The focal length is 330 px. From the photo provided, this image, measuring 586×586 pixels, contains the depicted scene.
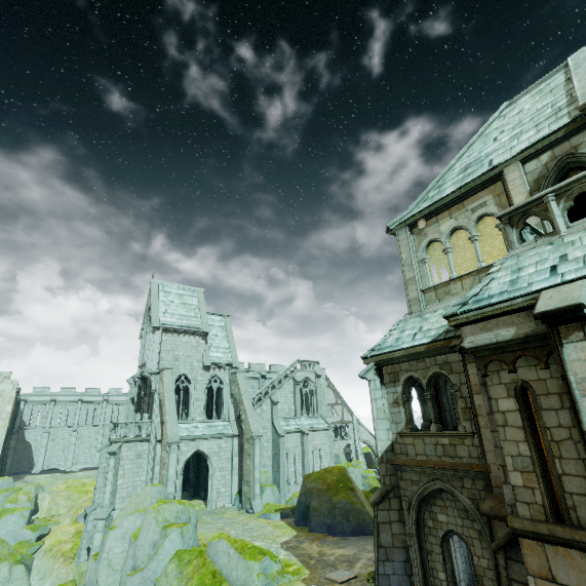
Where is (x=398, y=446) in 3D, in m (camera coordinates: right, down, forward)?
(3.63, 5.31, 11.06)

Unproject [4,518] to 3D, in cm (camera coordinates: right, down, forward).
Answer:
(-2920, 2297, 3331)

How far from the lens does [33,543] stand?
26332 millimetres

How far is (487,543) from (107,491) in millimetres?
27035

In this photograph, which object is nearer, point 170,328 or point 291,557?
point 291,557

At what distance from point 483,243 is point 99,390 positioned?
218 ft

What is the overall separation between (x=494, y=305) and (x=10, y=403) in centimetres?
5354

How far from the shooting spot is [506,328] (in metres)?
6.84

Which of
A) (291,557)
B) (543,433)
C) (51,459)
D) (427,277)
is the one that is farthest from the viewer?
(51,459)

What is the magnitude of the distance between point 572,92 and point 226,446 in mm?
32616

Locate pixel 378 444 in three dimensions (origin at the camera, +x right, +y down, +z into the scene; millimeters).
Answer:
(2996, 5359, 11326)

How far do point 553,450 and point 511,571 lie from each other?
284 cm

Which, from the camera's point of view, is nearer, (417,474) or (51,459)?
(417,474)

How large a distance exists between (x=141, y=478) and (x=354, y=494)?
17.4 m

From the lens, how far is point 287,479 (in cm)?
3324

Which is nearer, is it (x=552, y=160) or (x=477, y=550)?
(x=477, y=550)

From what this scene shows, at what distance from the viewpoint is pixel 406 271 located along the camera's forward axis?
13.3 m

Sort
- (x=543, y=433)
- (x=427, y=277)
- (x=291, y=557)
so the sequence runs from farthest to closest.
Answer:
(x=291, y=557) → (x=427, y=277) → (x=543, y=433)

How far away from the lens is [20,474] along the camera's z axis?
4795 cm

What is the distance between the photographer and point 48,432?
51351mm

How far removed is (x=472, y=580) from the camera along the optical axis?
36.2 feet

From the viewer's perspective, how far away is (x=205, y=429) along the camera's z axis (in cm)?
2989

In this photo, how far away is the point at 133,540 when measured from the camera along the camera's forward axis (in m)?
18.7
